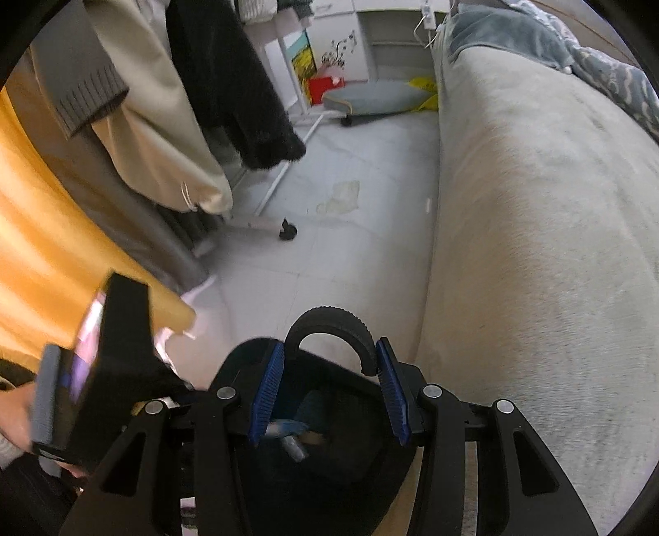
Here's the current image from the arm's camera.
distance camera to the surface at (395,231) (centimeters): 63.8
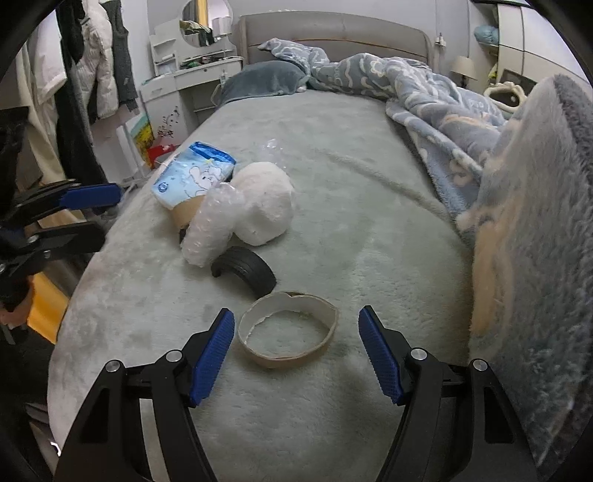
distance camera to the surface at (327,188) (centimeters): 24.5
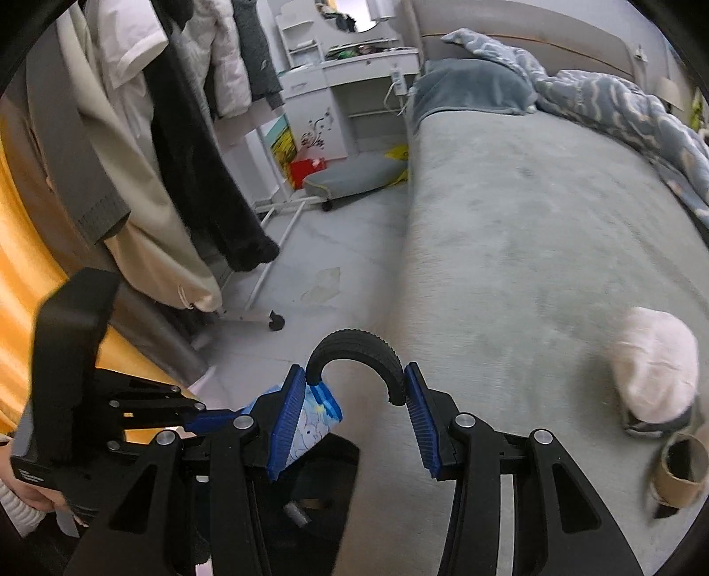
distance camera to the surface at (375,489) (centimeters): 13.7
